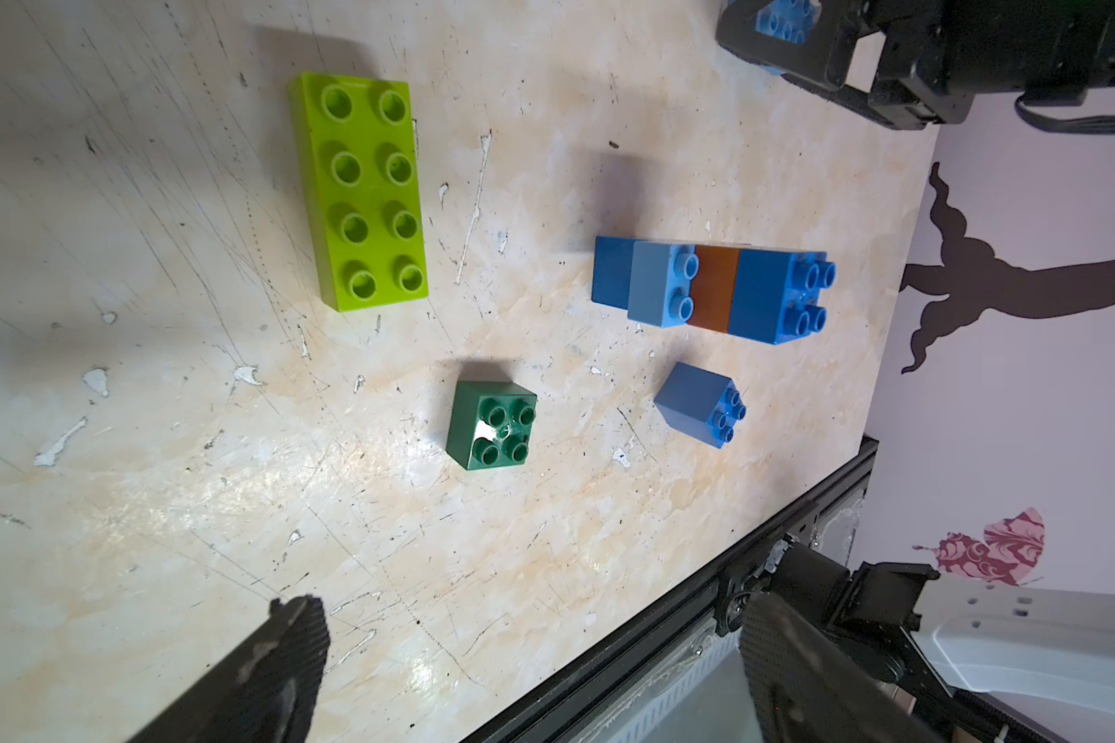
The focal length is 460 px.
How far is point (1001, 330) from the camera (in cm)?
56.1
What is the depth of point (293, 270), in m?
0.151
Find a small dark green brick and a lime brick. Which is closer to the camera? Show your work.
Small dark green brick: at (498, 405), depth ≈ 18.9 cm
Lime brick: at (352, 115), depth ≈ 13.0 cm
Compare the depths: 13.0 < 18.9
Closer: lime brick
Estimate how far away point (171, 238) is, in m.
0.130
